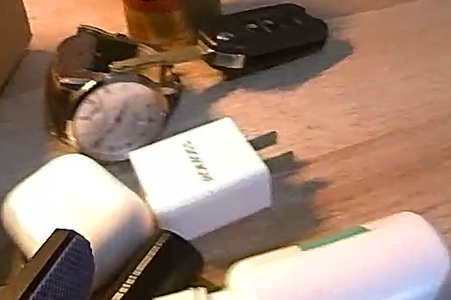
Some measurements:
With the white earbud case at pixel <78, 208> as reference, camera depth of the car key: farther.
toward the car key, the camera-relative depth direction for the white charger plug: farther
The horizontal direction the white earbud case at pixel <78, 208> must move in the image to reach the white charger plug is right.
The car key is the target; the vertical direction the white charger plug needs to travel in the image is up.
The photo shows the wristwatch, relative to the white charger plug, on the left.
The vertical direction in the picture that takes the white earbud case at pixel <78, 208> to the car key is up.
